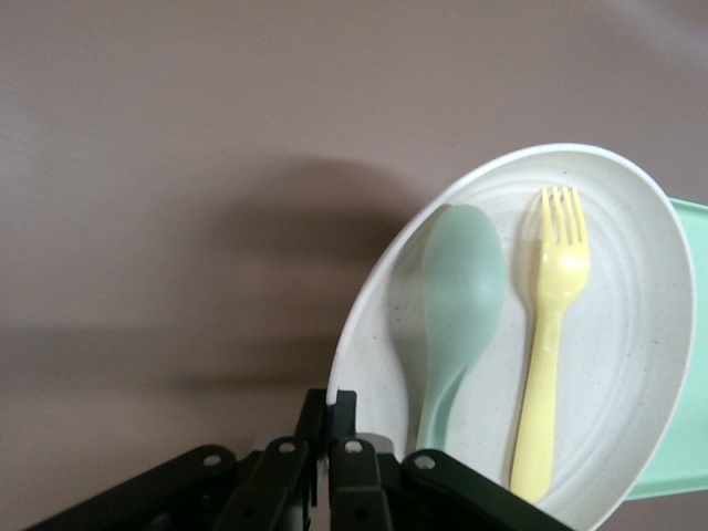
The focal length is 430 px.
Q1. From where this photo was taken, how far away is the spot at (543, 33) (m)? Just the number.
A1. 0.288

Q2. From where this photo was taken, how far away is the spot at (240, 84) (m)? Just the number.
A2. 0.227

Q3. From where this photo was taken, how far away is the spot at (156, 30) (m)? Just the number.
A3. 0.210

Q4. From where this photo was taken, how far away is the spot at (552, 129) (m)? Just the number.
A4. 0.303

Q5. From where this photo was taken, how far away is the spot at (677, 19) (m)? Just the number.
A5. 0.328

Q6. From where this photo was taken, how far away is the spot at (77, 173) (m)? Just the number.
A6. 0.207

